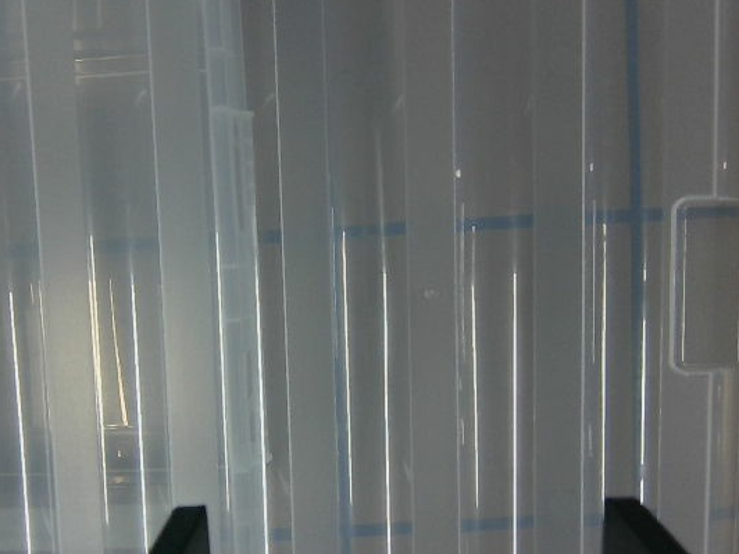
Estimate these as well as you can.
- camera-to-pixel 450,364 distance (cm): 34.2
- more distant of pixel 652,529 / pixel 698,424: pixel 698,424
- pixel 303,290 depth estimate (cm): 33.8
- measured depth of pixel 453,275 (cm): 34.0
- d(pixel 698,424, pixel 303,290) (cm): 22.2
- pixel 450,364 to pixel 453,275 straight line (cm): 4.7
